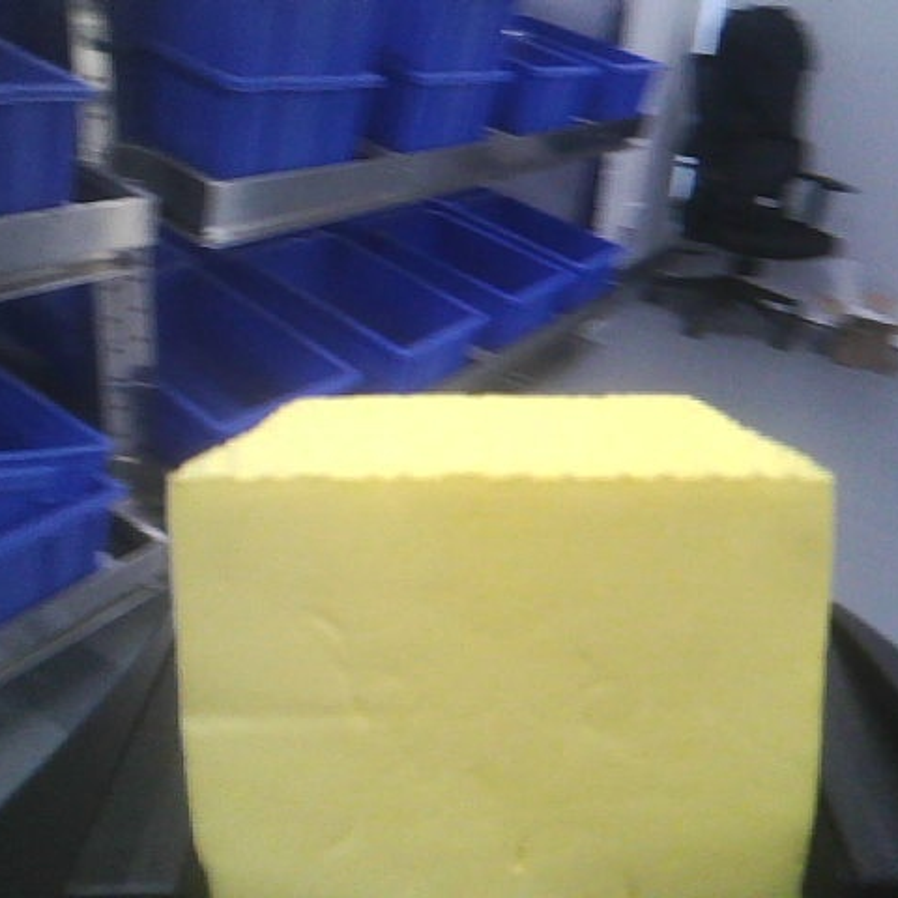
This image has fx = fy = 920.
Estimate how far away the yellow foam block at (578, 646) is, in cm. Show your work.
True span ≈ 5.7 cm
Opposite edges: (176, 646), (825, 646)
Span in pixels = 825 − 176 = 649 px
Distance = focal length × true span ÷ span in pixels = 920 × 5.7 ÷ 649 = 8.1 cm
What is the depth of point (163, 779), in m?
0.09
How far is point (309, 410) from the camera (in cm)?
9.8
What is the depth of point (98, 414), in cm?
142.6
